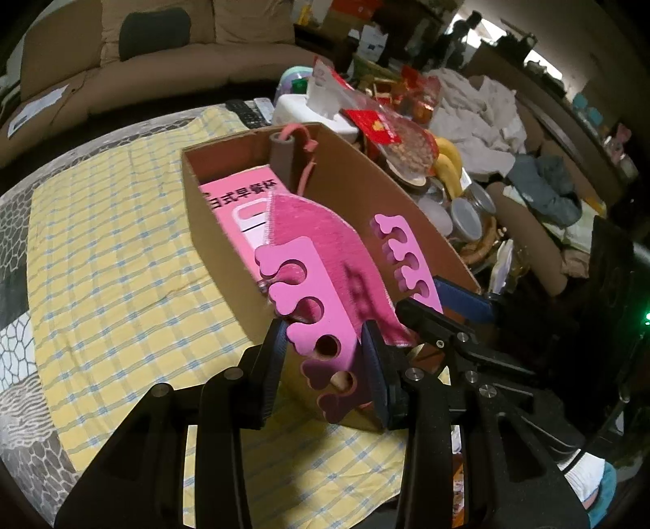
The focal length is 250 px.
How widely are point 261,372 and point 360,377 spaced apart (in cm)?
5.4

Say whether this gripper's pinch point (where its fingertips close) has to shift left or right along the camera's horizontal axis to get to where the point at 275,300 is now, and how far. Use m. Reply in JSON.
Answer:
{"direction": "left", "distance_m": 0.022}

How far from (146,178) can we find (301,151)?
0.914ft

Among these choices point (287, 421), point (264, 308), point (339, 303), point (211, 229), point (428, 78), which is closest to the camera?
point (339, 303)

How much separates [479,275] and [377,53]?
194.6cm

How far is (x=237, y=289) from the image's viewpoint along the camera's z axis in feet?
0.67

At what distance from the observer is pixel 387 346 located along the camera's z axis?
0.315 ft

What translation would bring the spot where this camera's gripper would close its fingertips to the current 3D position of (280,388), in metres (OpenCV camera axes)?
(-0.048, 0.107, 0.126)

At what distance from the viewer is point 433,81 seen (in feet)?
1.58

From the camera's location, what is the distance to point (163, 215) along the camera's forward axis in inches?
12.46

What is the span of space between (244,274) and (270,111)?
0.54m

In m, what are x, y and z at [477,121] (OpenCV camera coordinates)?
(0.778, -0.716, 0.941)

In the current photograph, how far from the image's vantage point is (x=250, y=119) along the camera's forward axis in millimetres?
490

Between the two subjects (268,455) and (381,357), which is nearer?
(381,357)

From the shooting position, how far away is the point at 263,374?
3.09 inches

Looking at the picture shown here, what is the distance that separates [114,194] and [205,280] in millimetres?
243

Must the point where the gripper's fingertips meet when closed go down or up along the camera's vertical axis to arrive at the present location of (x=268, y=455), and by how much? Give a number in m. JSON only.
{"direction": "down", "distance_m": 0.174}

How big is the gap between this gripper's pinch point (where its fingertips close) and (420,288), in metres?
0.08

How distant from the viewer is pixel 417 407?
0.06 m

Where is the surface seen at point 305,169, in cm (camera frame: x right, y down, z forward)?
(-2.4, -13.0, 33.1)

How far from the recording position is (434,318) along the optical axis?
0.432ft

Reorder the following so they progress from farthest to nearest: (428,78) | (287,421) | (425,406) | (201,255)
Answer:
(428,78), (201,255), (287,421), (425,406)

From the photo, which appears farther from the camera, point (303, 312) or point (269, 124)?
point (269, 124)

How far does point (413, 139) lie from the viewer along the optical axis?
41.5 centimetres

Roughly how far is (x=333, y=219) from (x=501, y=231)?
53.8 centimetres

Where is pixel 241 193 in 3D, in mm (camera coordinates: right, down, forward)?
(-86, -74, 250)

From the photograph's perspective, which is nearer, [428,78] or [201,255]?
[201,255]
